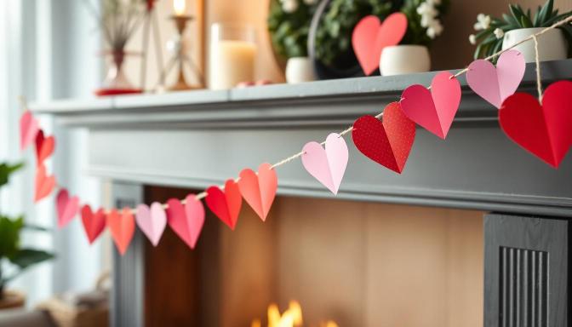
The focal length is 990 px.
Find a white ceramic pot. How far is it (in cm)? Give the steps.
Pixel: (545, 43)
Opposite edges: (503, 39), (567, 48)
Size in pixels = √((567 − 503)² + (48 − 39)²) = 65 px
True size ≈ 9.6 cm
Distance from the camera = focal length × true size / size in pixels = 990 × 9.6 / 65 = 146.2 cm
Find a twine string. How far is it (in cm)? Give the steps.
Pixel: (538, 71)
Opposite edges: (535, 36), (540, 102)
Size in pixels = √((540 − 535)² + (102 − 36)²) = 66 px
True size ≈ 8.5 cm
Distance from the camera = focal length × true size / size in pixels = 990 × 8.5 / 66 = 127.5 cm
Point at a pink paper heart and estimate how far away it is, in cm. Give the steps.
Pixel: (433, 103)
Opposite edges: (414, 121), (458, 81)
Size in pixels = √((458 − 414)² + (121 − 81)²) = 59 px
True size ≈ 8.2 cm
Distance from the camera = focal length × true size / size in pixels = 990 × 8.2 / 59 = 137.6 cm
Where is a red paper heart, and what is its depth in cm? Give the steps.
Pixel: (386, 137)
Opposite edges: (356, 120), (408, 152)
Size in pixels = √((408 − 356)² + (152 − 120)²) = 61 px
True size ≈ 8.6 cm
Distance from the camera = focal length × true size / size in pixels = 990 × 8.6 / 61 = 139.6 cm
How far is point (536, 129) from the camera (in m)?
1.250
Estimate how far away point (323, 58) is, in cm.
191.8
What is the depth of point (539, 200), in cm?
146.2
